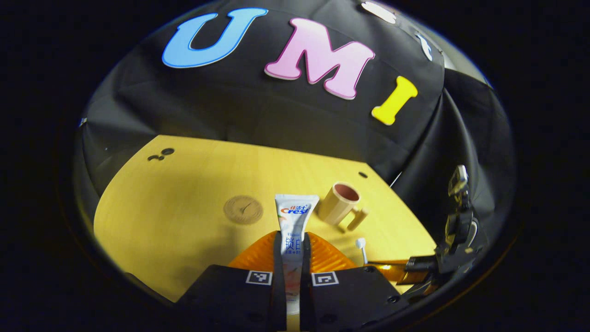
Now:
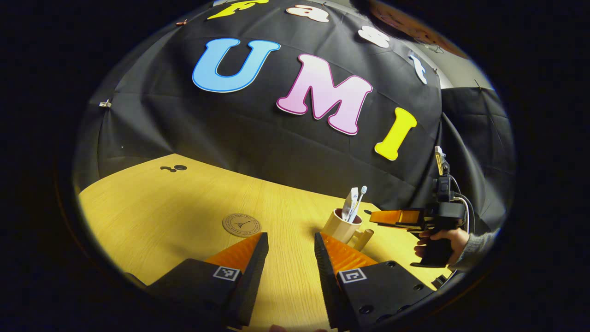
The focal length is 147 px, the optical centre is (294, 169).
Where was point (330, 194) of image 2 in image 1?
[324, 154]
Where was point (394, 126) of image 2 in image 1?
[394, 93]
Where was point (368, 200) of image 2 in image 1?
[362, 160]
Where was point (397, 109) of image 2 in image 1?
[399, 78]
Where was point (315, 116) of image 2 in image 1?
[309, 80]
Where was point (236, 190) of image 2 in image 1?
[230, 166]
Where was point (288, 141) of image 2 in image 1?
[280, 107]
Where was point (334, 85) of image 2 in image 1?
[332, 50]
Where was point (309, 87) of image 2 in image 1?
[304, 51]
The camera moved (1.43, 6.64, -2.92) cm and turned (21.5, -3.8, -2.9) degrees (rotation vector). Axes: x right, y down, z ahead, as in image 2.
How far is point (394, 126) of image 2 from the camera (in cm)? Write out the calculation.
In image 1: (394, 93)
Lens distortion: too large to triangulate
Depth ≈ 58.1 cm
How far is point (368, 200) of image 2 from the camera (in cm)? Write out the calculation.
In image 1: (362, 160)
Lens distortion: too large to triangulate
Depth ≈ 75.8 cm
